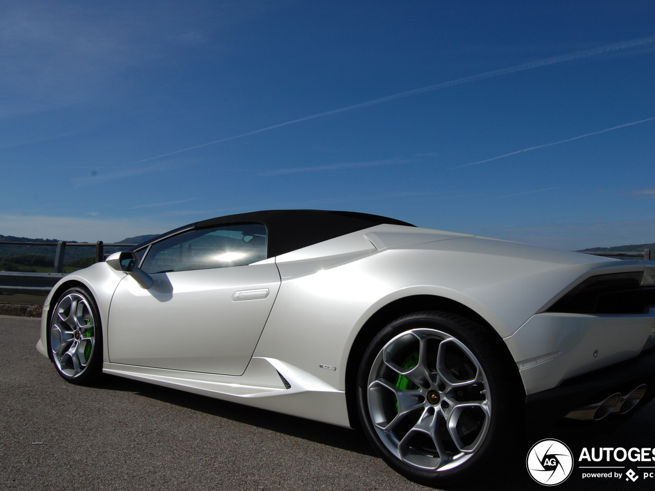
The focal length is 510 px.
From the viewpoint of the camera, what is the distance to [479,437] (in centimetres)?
208

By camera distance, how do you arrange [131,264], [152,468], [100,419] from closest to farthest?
[152,468], [100,419], [131,264]

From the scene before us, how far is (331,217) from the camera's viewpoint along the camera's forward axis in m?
3.07

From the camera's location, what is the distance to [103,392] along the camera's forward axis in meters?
3.70

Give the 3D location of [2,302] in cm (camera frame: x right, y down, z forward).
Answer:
(-545, 96, 864)

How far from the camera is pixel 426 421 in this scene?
2240 mm

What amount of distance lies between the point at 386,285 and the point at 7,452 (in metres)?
2.02

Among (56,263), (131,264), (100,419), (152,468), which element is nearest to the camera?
(152,468)

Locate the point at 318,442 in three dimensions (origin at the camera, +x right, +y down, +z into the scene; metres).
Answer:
(-0.05, 1.06, 2.75)

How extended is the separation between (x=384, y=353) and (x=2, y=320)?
7.50m

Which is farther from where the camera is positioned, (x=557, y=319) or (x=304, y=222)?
(x=304, y=222)

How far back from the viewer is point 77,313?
12.9 feet

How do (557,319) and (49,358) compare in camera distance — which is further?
(49,358)

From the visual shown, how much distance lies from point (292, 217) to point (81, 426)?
67.3 inches

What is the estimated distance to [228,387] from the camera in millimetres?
2886

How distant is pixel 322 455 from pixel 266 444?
1.08 feet

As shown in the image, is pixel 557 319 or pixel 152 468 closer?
pixel 557 319

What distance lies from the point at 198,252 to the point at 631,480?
8.93ft

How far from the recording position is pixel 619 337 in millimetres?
2127

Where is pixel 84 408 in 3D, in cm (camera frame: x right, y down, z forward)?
(-155, 104, 329)

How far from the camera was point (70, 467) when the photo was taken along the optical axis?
2349 millimetres

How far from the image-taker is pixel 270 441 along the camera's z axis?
274cm

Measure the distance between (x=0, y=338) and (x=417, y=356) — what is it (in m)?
5.60
